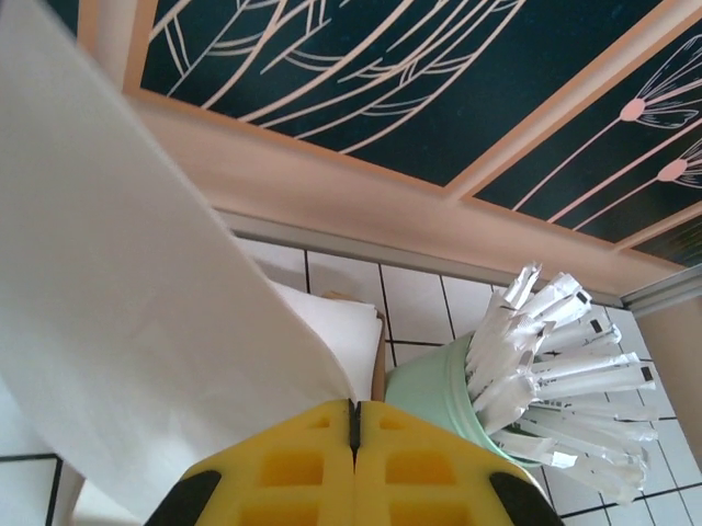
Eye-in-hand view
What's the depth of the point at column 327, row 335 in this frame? 15.4 inches.
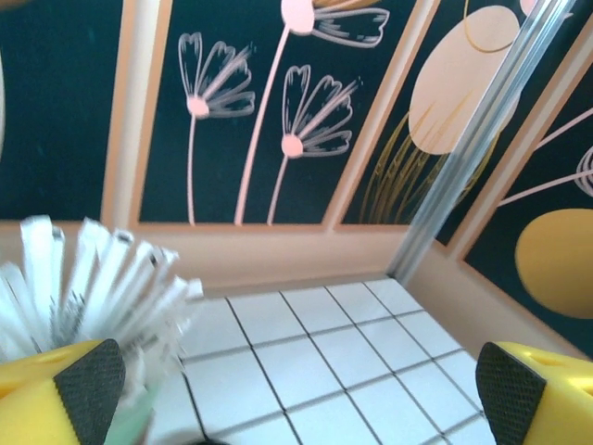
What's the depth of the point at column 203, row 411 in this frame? 16.1 inches.
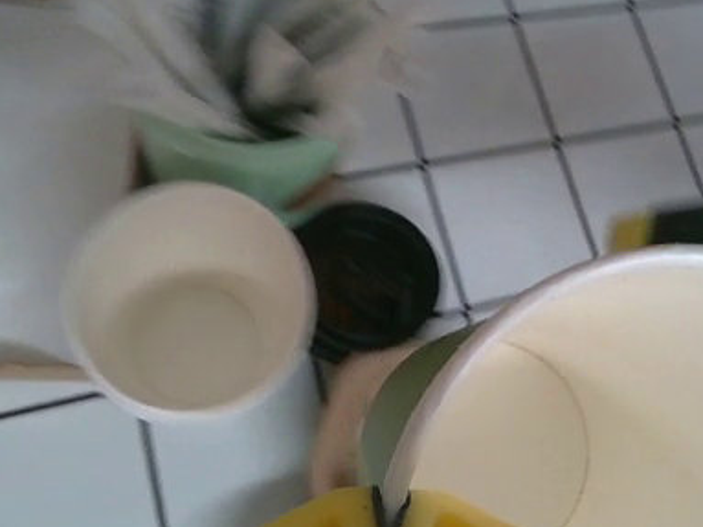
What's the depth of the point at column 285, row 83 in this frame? 11.4 inches.
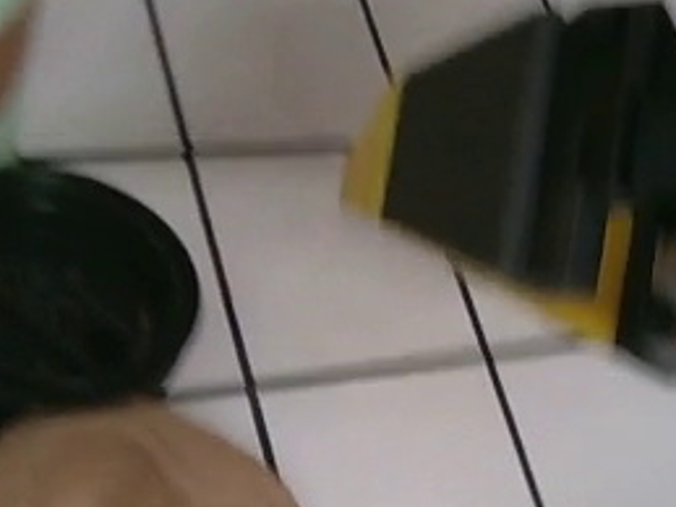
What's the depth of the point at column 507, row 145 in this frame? 9.0 inches.
